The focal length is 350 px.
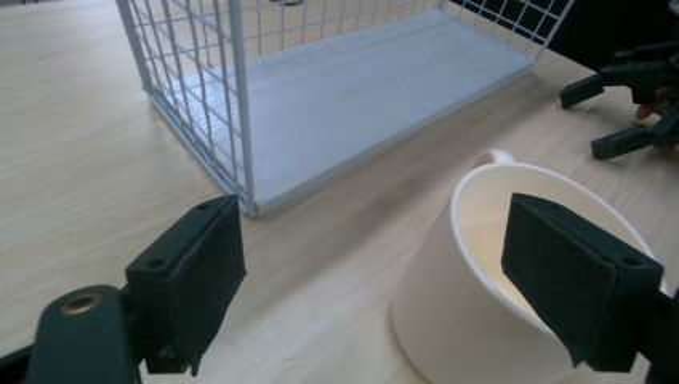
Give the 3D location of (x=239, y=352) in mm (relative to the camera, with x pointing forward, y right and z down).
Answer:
(173, -50, 80)

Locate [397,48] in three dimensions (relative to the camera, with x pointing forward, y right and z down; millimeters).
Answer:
(380, 64, -157)

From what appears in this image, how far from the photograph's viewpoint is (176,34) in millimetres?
361

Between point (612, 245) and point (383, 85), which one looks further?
point (383, 85)

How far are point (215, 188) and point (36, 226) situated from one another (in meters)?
0.10

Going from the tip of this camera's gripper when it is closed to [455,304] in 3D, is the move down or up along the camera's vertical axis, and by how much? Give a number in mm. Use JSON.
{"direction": "down", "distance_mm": 35}

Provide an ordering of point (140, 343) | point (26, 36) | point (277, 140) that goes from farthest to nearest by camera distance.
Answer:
point (26, 36)
point (277, 140)
point (140, 343)

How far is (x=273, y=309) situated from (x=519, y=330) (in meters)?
0.12

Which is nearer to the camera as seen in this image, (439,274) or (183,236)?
(183,236)

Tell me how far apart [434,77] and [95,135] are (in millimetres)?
301

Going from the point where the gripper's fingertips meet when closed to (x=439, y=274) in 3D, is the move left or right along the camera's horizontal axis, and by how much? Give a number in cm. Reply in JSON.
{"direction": "right", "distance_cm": 2.9}

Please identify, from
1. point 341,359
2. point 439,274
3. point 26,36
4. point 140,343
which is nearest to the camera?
point 140,343

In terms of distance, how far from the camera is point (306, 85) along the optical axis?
1.009ft

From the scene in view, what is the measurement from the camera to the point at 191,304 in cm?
7.0

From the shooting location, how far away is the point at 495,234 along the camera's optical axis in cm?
19.2

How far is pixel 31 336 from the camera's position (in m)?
0.16

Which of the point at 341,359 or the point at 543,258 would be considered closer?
the point at 543,258

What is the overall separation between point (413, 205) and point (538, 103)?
0.770ft

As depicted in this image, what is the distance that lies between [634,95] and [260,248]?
0.41 meters

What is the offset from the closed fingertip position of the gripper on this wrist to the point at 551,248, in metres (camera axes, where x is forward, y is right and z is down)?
(-0.035, 0.038, 0.005)

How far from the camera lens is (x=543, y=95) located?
0.40 m

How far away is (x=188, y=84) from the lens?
28.5cm

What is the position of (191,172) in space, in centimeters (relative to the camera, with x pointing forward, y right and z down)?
(24.3, -10.4, -1.4)

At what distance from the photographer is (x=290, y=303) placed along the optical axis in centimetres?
19.3

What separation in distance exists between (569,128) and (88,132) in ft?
1.43

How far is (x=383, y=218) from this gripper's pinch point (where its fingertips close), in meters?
0.13

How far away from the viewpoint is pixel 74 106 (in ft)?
0.88
